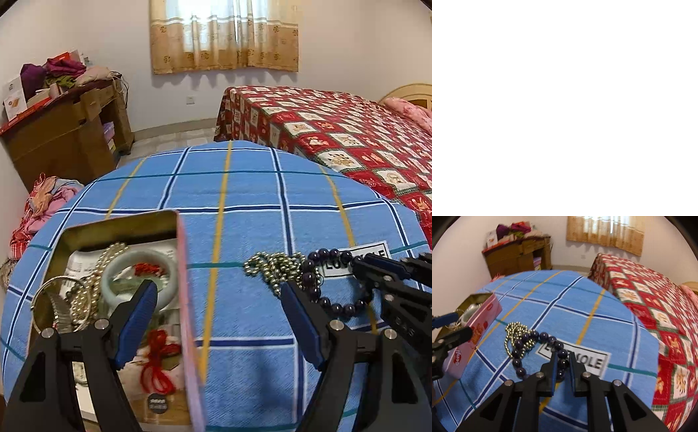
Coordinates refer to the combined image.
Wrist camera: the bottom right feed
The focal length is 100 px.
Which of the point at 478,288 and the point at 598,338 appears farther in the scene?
the point at 478,288

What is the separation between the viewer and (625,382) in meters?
0.088

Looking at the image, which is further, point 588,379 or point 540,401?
point 540,401

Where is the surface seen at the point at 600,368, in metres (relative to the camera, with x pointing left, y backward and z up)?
(-0.046, -0.110, -0.046)

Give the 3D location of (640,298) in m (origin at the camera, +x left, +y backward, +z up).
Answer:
(-0.246, -0.240, 0.096)

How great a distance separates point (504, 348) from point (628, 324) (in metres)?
0.198

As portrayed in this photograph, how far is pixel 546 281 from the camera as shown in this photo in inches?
10.28

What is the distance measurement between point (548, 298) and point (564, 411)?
201mm

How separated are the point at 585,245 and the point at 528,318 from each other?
81.53 inches

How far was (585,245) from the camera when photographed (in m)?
1.413

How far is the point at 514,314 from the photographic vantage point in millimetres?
189

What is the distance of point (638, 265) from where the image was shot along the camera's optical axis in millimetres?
709

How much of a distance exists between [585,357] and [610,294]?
17.6 cm

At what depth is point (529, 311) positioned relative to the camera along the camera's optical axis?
19.2cm

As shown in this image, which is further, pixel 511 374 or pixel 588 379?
pixel 511 374

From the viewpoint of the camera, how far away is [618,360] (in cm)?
10.8

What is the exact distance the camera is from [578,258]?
5.517ft
